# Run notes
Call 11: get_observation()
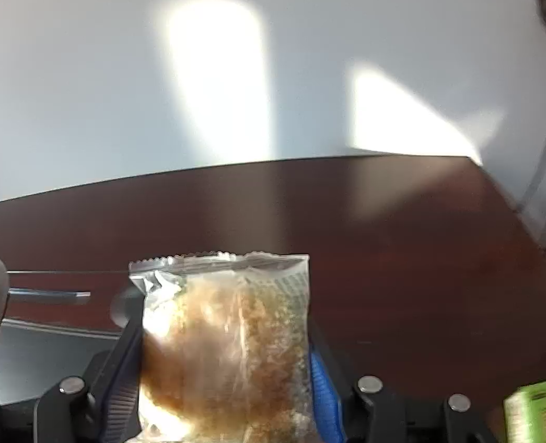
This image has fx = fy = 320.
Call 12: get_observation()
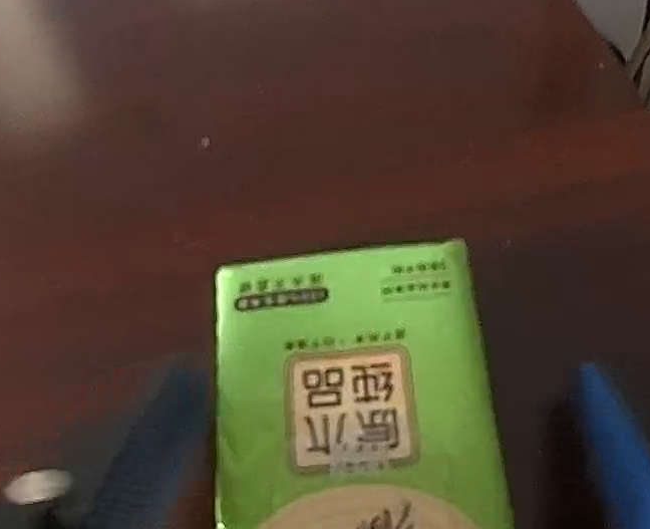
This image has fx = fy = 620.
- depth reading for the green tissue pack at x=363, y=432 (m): 0.099
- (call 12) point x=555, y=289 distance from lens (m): 0.138
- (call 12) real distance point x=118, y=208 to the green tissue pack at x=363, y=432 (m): 0.104
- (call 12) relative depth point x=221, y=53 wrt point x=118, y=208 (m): 0.031
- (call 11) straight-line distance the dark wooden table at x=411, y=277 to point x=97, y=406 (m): 0.254
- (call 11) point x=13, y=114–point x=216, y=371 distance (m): 0.502
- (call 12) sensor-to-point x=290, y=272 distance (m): 0.118
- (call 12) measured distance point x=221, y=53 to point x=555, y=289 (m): 0.134
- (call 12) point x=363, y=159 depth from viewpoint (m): 0.166
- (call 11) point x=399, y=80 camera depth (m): 0.351
